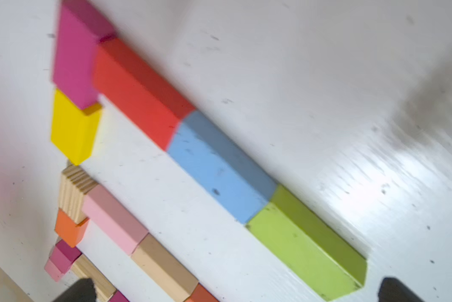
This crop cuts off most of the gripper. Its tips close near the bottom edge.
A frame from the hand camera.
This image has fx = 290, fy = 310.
gripper advance to level with the yellow block near 75,123: 4.3 in.
required lateral move for the yellow block near 75,123: Left.
the green block near 285,226 left or right of hand: Right.
axial distance tip to the green block near 285,226: 1.9 in.
measured fingertip distance to the blue block near 220,166: 2.5 in.
the magenta block near 84,27 distance (gripper tips): 5.4 in.
